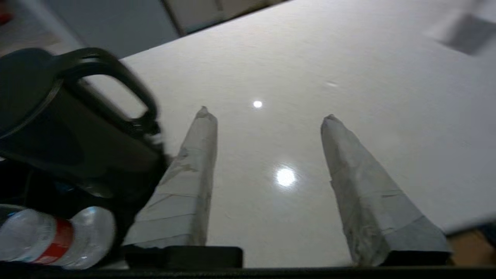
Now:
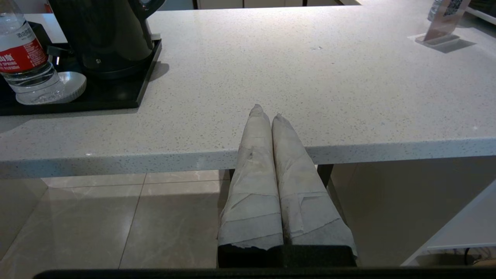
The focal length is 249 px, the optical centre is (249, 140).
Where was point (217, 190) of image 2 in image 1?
hidden
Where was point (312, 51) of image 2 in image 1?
[326, 92]
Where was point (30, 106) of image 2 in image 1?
[79, 267]
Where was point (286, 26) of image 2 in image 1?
[285, 51]
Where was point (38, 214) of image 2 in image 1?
hidden
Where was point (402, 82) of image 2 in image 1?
[434, 123]
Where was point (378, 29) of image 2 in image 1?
[392, 25]
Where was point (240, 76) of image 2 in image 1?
[260, 160]
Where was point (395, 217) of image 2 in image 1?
hidden
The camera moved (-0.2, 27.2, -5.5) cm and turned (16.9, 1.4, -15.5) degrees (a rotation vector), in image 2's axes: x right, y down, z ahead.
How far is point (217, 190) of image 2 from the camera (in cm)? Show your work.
In image 1: hidden, so can't triangulate
Estimated depth ≈ 125.0 cm
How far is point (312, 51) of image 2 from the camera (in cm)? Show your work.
In image 1: (326, 92)
Lens distortion: small
With the camera's turn undone = (326, 92) rotated by (-16.9, -1.4, 15.5) degrees = (319, 187)
Disparity in y = 187 - 51 = 136 px
Pixels from centre = 187 - 140 = 47 px
Depth = (focal length × move down - pixels from centre × move ahead) / disparity = (249 × 27.2 - 47 × (-5.5)) / 136 = (6772.8 - (-258.5)) / 136 = 7031.3 / 136 = 51.7 cm
